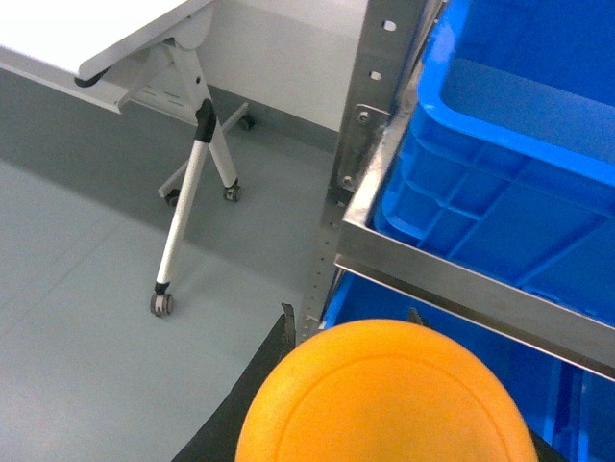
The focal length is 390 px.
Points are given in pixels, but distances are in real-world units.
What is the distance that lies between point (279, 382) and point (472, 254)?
0.983ft

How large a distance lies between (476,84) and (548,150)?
30.4 cm

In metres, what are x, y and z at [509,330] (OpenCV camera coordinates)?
(0.207, 0.095, 0.402)

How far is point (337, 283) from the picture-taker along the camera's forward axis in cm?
76.8

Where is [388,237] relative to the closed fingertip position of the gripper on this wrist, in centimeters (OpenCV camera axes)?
(6.0, -2.6, 24.7)

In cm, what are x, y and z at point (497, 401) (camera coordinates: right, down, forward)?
(3.3, 2.9, 6.9)

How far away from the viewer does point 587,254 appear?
27.7cm

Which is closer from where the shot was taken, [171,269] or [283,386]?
[283,386]

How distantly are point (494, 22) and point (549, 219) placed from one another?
1.031 ft

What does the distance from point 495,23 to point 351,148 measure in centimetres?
22.6

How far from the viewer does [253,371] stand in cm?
7.6

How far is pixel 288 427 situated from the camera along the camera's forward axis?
0.202ft

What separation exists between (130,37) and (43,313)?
813 millimetres

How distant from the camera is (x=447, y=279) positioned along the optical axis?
36.2cm

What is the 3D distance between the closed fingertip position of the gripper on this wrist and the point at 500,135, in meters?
0.18

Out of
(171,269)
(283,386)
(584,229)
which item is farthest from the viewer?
(171,269)

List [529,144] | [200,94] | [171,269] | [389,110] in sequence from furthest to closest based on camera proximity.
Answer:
[171,269]
[200,94]
[389,110]
[529,144]

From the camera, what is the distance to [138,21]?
0.61m

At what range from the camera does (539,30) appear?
0.44 m

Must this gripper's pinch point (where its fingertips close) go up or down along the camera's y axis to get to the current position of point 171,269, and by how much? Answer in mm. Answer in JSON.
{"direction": "down", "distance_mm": 53}

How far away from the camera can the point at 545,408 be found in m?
0.66

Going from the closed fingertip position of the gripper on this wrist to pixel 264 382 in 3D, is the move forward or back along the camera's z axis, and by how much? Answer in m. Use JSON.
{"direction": "back", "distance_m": 0.031}

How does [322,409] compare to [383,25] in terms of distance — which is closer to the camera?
[322,409]

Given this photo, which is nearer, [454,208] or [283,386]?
[283,386]

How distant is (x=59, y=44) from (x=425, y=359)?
0.69m

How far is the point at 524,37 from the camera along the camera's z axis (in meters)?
0.45

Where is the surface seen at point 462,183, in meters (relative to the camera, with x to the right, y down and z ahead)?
(0.105, -0.040, 0.268)
